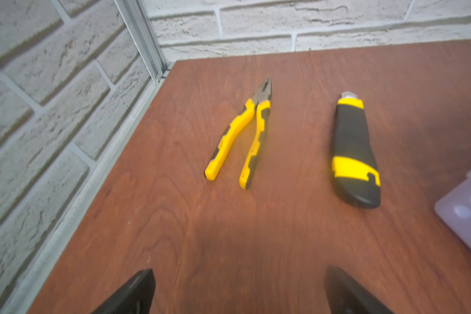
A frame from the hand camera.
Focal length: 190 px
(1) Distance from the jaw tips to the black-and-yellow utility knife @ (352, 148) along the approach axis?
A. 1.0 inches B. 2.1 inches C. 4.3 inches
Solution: C.
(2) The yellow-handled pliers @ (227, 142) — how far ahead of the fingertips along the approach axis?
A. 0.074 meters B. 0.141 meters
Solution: B.
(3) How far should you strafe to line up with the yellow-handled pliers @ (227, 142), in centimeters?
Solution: 1.6 centimeters to the left
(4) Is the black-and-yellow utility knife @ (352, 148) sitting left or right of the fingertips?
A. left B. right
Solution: B.
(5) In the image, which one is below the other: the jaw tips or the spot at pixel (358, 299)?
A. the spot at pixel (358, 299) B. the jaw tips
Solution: A.
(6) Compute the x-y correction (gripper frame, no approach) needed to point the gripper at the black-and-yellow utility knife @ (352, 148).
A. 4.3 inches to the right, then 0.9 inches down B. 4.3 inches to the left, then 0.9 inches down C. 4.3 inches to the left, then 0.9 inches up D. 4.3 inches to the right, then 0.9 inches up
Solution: D.
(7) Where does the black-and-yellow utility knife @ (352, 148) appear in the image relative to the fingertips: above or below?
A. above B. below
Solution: A.
